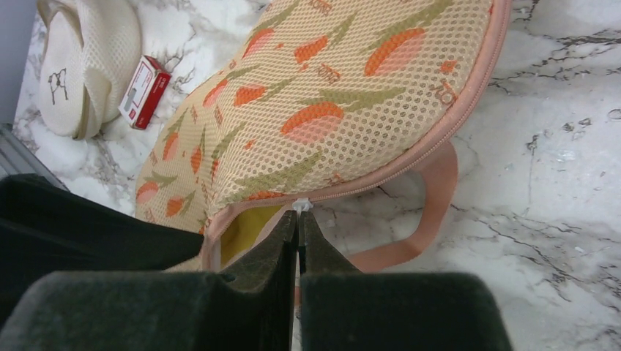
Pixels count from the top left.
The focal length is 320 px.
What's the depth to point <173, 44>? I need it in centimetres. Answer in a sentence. The camera sees point <173, 44> at a depth of 32.9 centimetres.
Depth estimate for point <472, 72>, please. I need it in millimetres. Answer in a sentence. The range from the camera to point <472, 72> is 126 millimetres.
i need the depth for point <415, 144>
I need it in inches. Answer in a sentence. Relative to the camera, point <415, 144> sits at a depth of 5.2 inches.
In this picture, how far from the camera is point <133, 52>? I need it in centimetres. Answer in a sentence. The camera sees point <133, 52> at a depth of 34.5 centimetres.
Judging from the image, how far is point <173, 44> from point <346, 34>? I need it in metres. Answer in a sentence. The distance of point <173, 44> from point <346, 34> is about 0.237 metres.
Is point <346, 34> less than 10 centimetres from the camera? No
